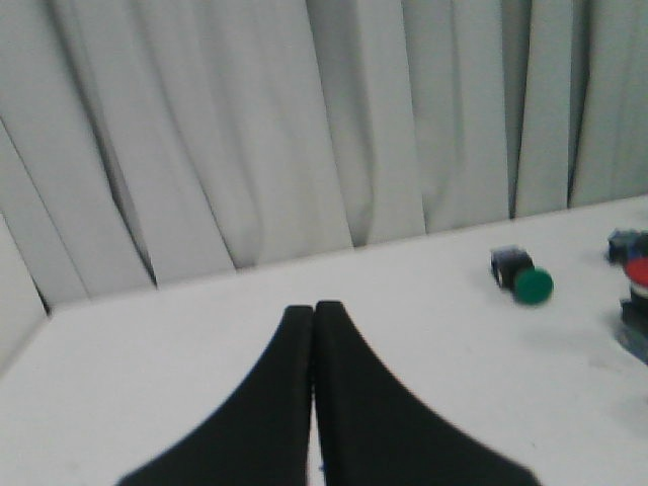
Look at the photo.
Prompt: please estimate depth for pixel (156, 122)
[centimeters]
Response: 61 cm

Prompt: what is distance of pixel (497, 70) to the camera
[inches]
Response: 24 in

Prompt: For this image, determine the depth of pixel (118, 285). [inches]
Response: 27 in

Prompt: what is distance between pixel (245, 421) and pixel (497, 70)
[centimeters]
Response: 61 cm

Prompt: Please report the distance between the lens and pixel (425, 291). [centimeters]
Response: 56 cm

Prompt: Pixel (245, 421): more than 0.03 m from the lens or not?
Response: yes

